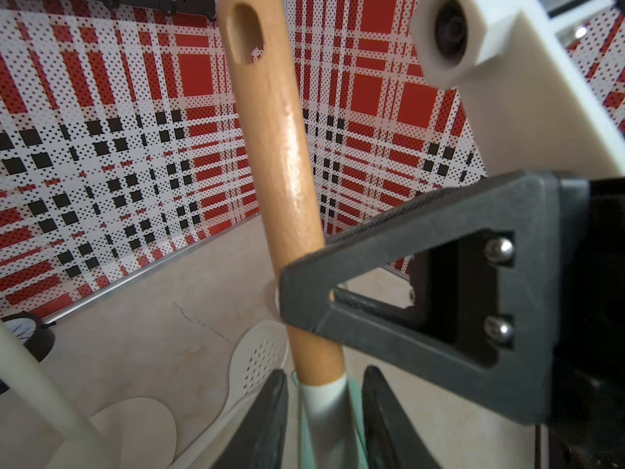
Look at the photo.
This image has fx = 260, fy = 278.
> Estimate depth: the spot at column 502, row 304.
Somewhere near 2.8 inches.
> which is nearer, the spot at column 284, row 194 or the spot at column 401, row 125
The spot at column 284, row 194 is closer to the camera.
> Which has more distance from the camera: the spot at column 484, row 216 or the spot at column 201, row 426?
The spot at column 201, row 426 sits farther back.
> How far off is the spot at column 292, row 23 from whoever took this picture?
23.8 inches from the camera.
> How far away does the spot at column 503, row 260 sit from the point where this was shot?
2.8 inches or so.
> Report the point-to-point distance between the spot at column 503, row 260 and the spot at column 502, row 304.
Looks like 0.4 inches.
